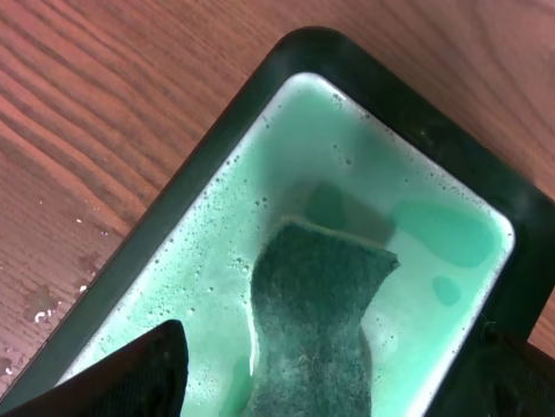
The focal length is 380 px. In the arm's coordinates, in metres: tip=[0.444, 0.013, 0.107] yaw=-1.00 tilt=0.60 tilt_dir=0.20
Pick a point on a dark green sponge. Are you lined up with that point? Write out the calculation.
Dark green sponge: at (319, 291)
Where the gripper would land, going straight down: (286, 298)
Error right in the picture ≈ 0.015 m
Error up in the picture ≈ 0.003 m
Picture right, in the arm's axes = (cos(yaw), sin(yaw)) = (cos(-1.00), sin(-1.00)) = (0.540, -0.841)
Picture up, in the arm's axes = (-sin(yaw), cos(yaw)) = (0.841, 0.540)
Move = error right × picture right + error up × picture up = 0.015 × (0.540, -0.841) + 0.003 × (0.841, 0.540) = (0.011, -0.011) m
New position = tip + move = (0.444, 0.013) + (0.011, -0.011) = (0.455, 0.002) m
Distance to move = √(0.011² + (-0.011)²) = 0.016 m
Lined up (within 0.02 m)? 0.016 < 0.02, so yes
